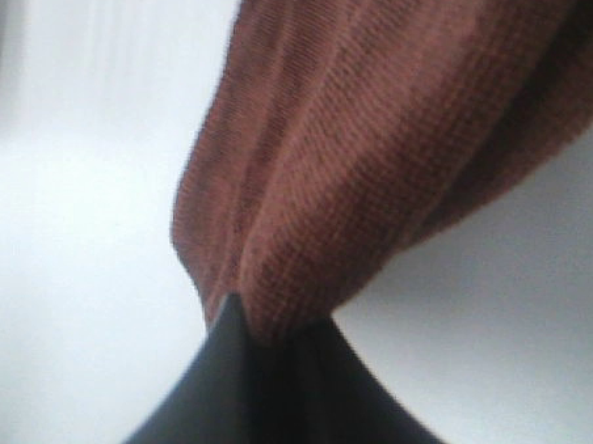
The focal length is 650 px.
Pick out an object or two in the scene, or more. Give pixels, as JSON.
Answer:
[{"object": "towel", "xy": [394, 87]}]

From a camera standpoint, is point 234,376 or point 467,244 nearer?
point 234,376

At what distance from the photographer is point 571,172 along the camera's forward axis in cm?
16.8

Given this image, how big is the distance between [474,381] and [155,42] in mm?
182

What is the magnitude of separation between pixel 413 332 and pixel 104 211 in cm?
17.7

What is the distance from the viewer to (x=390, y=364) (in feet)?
0.71

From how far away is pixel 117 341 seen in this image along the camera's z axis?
12.92 inches

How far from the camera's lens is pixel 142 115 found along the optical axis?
288 mm

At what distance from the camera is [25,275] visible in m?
0.39

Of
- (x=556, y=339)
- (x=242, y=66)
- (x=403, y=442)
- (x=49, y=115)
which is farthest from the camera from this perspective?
(x=49, y=115)

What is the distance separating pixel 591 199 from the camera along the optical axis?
0.17 m

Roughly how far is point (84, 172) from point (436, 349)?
20.4 cm

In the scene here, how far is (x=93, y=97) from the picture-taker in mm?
312

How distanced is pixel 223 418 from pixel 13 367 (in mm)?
381

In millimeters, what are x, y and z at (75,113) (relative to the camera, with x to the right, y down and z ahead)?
(-112, -55, 326)

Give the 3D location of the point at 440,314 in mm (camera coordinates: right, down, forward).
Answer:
(42, 27, 201)

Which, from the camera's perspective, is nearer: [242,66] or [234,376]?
[234,376]

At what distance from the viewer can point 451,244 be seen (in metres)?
0.19
